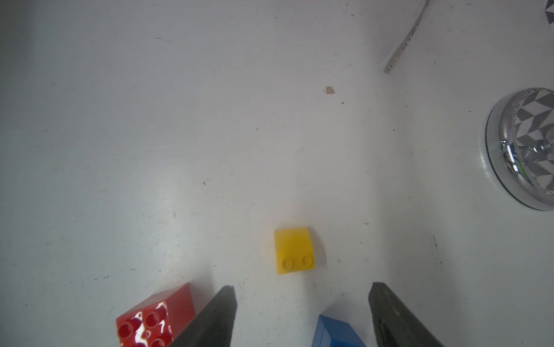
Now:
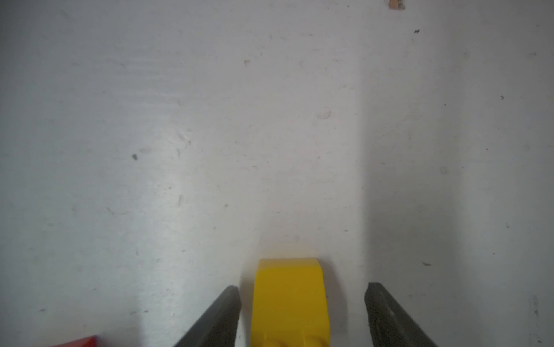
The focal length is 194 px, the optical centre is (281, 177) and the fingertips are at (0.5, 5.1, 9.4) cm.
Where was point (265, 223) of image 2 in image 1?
[275, 210]
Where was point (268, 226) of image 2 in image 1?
[276, 211]
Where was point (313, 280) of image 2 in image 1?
[303, 233]
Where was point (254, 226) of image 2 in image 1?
[269, 212]
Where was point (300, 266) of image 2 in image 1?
[296, 228]
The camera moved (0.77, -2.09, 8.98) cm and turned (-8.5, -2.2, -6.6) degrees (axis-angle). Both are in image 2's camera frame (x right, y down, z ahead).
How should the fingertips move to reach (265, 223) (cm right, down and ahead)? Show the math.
Same point in image 1: (275, 210)
Lens distortion: small
Corrected for the turn = (275, 210) rotated by (8.5, 2.2, 6.6) degrees = (280, 180)
Parallax in y = 180 - 223 = -43 px
Pixels from centre = 180 - 177 = 3 px
Depth = (focal length * move down - pixels from centre * move ahead) / parallax = (194 * (-2.09) - 3 * 8.98) / (-43) = (-405.46 - 26.94) / (-43) = -432.4 / (-43) = 10.1 cm
Right of the camera ~ -0.8 cm
Down from the camera ~ 2.2 cm
Offset = (right, down, depth) - fingertips = (-0.8, 2.2, 10.1) - (0.5, 5.1, 9.4) = (-1.3, -2.9, 0.7) cm
Between the fingers? no
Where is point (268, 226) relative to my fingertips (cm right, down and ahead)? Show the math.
Same point in image 1: (276, 211)
Lens distortion: small
Corrected for the turn = (276, 211) rotated by (8.5, 2.2, 6.6) degrees = (281, 182)
Parallax in y = 182 - 226 = -44 px
Pixels from centre = 182 - 177 = 5 px
Depth = (focal length * move down - pixels from centre * move ahead) / parallax = (194 * (-2.09) - 5 * 8.98) / (-44) = (-405.46 - 44.9) / (-44) = -450.36 / (-44) = 10.2 cm
Right of the camera ~ -0.7 cm
Down from the camera ~ 2.4 cm
Offset = (right, down, depth) - fingertips = (-0.7, 2.4, 10.2) - (0.5, 5.1, 9.4) = (-1.2, -2.7, 0.8) cm
Between the fingers? no
